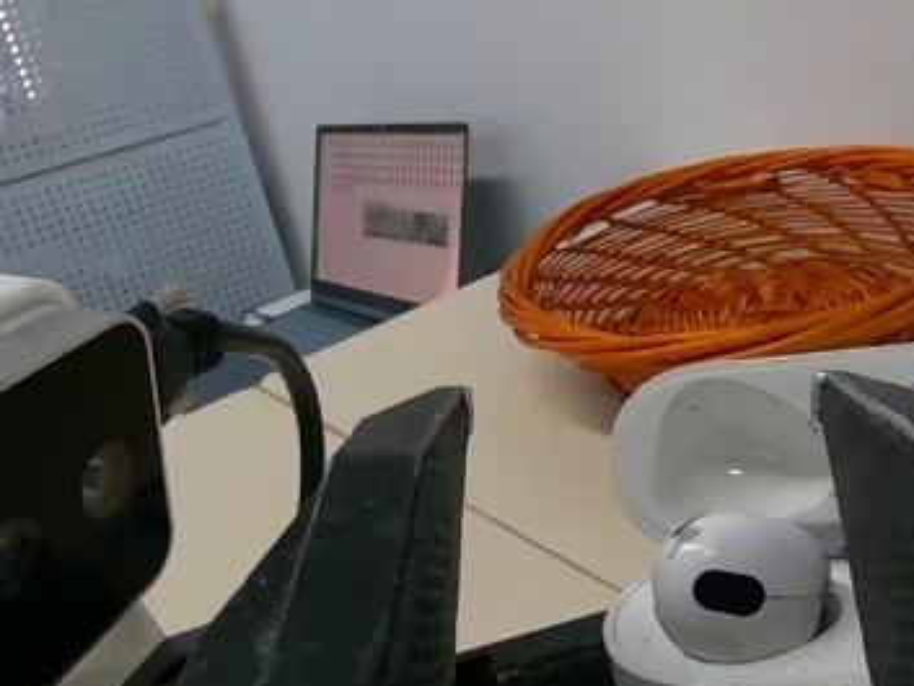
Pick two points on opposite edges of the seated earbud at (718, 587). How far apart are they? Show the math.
True size ≈ 1.8 cm
Endpoints: (651, 587), (827, 587)
Size in the image = 827 - 651 = 176 px
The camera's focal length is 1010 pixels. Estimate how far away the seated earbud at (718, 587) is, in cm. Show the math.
Depth = focal length × true size / size in the image = 1010 × 1.8 / 176 = 10.3 cm
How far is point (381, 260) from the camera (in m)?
1.080
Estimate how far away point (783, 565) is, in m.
0.100
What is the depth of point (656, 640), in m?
0.106
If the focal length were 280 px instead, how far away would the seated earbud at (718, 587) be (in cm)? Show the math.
Depth = focal length × true size / size in the image = 280 × 1.8 / 176 = 2.9 cm
